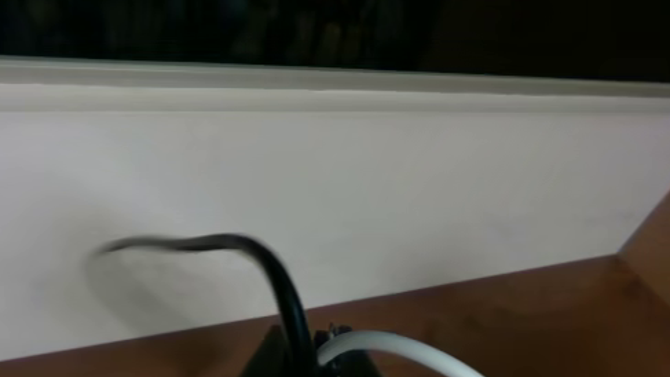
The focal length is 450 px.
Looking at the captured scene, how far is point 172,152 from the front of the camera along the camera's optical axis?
0.434m

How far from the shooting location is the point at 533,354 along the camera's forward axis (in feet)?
2.430

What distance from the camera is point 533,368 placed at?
719mm

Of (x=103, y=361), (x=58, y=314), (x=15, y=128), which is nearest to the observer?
(x=15, y=128)

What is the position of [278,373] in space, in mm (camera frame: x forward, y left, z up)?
(71, 9, -30)

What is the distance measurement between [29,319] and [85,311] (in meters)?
0.060

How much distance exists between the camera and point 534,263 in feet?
2.934

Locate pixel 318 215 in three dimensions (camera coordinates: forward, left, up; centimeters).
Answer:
(57.1, 2.2, -3.4)

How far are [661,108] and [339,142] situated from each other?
1.776ft

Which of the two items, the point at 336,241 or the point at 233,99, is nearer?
the point at 233,99

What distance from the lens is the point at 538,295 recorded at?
85.3 centimetres

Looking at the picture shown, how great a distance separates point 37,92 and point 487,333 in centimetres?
71.3

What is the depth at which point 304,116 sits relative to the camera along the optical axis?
0.466 m

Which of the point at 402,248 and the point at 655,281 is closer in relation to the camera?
the point at 402,248

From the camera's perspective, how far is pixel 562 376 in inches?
28.36

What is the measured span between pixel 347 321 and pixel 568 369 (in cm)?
36.8

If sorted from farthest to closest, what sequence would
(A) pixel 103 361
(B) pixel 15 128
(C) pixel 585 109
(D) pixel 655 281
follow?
(D) pixel 655 281 > (C) pixel 585 109 > (A) pixel 103 361 > (B) pixel 15 128

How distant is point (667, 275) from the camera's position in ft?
3.010

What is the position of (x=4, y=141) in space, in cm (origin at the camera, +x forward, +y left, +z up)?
(36.4, 28.3, 4.1)

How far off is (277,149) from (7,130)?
245mm

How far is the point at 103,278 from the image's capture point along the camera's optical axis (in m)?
0.503

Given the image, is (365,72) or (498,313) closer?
(365,72)

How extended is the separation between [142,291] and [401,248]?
372 millimetres
